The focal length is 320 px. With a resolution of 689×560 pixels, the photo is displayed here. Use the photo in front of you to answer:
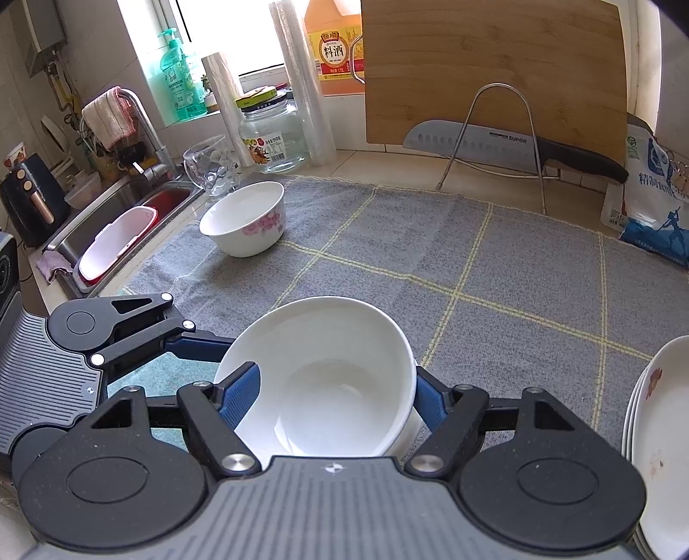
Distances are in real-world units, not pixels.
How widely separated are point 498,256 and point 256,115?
41.7 cm

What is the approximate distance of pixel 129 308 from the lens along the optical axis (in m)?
0.166

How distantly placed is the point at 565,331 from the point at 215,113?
0.764 m

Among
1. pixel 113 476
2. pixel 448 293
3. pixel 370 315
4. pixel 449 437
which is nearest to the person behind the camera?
pixel 113 476

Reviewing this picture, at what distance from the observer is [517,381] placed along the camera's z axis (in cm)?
20.5

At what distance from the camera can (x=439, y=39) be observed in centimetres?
28.4

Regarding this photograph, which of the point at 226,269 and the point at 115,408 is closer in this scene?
the point at 115,408

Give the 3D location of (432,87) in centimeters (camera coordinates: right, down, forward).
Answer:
(12.1, -25.9, 32.4)

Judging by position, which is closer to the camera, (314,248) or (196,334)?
(196,334)

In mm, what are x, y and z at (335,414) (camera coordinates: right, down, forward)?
(0, 59, 152)

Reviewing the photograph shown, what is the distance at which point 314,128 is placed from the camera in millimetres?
464

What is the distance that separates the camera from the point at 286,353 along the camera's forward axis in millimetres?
168

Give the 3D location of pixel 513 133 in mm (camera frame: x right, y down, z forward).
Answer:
(206, -188, 295)

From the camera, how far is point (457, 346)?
0.237m

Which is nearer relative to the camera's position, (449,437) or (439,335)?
(449,437)

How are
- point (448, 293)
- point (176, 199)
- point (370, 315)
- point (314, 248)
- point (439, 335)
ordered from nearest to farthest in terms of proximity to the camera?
point (370, 315), point (439, 335), point (448, 293), point (314, 248), point (176, 199)

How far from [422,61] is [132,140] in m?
0.927

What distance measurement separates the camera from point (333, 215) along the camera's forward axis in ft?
1.272

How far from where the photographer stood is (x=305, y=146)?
0.505 m

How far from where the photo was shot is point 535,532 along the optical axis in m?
0.032

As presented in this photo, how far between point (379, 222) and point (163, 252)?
0.307m

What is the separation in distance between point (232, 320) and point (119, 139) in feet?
1.973

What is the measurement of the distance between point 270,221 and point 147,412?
283 mm
